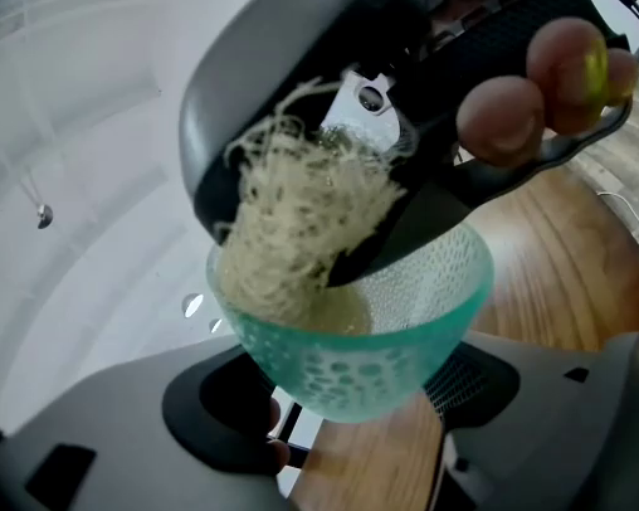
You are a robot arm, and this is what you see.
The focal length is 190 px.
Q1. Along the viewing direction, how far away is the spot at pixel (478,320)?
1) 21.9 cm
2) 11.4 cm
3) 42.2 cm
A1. 1) 21.9 cm

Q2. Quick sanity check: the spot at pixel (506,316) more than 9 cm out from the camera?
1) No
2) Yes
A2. 2) Yes

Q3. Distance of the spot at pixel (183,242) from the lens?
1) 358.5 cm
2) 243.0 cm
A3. 1) 358.5 cm

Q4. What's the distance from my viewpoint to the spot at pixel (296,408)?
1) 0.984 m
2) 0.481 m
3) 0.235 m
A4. 2) 0.481 m

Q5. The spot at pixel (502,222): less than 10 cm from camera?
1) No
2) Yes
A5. 1) No

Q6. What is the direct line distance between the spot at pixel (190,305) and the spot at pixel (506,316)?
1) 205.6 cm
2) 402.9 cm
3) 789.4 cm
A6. 2) 402.9 cm

